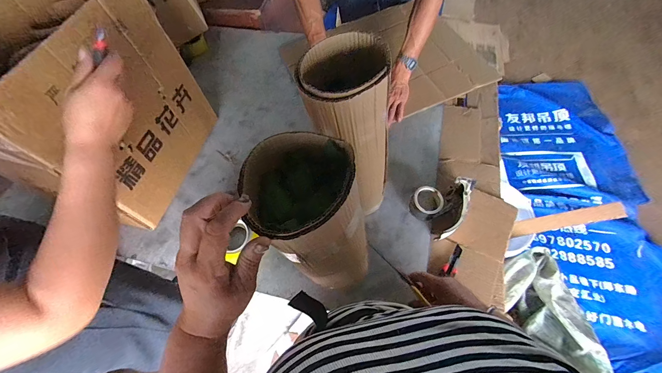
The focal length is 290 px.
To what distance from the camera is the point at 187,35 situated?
0.990 m

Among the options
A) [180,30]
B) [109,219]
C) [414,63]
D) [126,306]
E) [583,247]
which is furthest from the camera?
[583,247]

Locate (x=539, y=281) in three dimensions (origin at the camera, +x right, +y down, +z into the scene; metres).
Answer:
(0.757, 0.344, 1.059)

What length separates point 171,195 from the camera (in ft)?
2.590

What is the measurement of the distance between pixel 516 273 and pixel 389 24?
39.60 inches

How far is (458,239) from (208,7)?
1244 millimetres

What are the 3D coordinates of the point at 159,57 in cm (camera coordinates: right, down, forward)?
(-39.3, -29.5, 66.8)

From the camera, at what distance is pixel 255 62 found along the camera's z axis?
104.4cm

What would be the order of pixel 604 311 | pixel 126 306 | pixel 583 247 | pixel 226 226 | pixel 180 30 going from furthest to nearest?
pixel 583 247 → pixel 604 311 → pixel 180 30 → pixel 126 306 → pixel 226 226

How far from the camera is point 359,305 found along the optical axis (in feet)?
1.332

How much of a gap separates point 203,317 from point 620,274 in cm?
164.8

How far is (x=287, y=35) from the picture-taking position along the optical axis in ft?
3.498

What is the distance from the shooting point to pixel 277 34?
108.3cm

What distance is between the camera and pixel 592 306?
3.873 feet

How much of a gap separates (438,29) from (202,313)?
1038 mm

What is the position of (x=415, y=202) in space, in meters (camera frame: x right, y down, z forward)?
(0.198, 0.037, 0.687)

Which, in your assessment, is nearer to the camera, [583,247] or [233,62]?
[233,62]

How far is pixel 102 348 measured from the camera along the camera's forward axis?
0.612 metres

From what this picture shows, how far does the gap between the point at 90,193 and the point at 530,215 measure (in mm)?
1369

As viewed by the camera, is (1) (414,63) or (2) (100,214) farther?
(1) (414,63)

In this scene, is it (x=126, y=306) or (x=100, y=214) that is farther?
(x=126, y=306)

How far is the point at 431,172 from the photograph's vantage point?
0.779 m

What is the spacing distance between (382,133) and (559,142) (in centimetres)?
166.5
